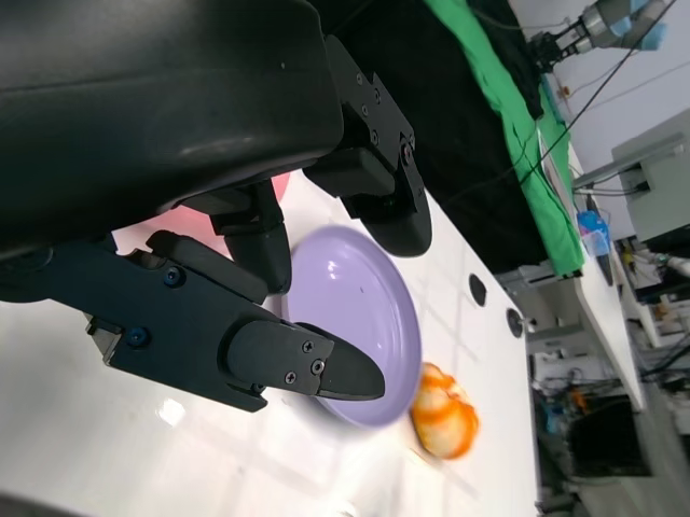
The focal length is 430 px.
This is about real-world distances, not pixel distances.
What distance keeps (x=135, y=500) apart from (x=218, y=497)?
0.055 metres

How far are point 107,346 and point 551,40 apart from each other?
1406 mm

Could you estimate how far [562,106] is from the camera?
1588 mm

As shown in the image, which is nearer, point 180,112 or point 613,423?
point 180,112

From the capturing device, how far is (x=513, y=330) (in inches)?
31.75

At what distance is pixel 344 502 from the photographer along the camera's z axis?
36.0cm

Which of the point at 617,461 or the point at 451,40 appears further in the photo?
the point at 617,461

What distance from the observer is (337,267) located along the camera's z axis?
44.6 centimetres

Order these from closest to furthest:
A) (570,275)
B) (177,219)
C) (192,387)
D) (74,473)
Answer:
(192,387) → (74,473) → (177,219) → (570,275)

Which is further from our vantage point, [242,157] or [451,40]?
[451,40]

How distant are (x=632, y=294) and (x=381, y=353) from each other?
2850 mm

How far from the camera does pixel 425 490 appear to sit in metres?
0.450

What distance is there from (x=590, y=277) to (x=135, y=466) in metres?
1.328

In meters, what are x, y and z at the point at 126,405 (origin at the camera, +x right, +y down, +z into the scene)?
(-0.135, 0.089, 0.256)

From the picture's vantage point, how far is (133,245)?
0.961 ft

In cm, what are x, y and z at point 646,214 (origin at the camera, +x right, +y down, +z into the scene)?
(98.3, -14.6, 140.8)

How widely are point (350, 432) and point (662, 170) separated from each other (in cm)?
149.6

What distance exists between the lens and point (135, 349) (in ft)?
0.272

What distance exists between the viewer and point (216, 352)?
0.095 m

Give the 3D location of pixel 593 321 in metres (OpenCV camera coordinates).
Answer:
(0.675, 0.175, 1.182)

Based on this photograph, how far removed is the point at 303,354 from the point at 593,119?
2.182m

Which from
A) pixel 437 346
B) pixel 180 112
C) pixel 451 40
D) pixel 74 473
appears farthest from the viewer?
pixel 451 40

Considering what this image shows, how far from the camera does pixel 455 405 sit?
46.8 cm
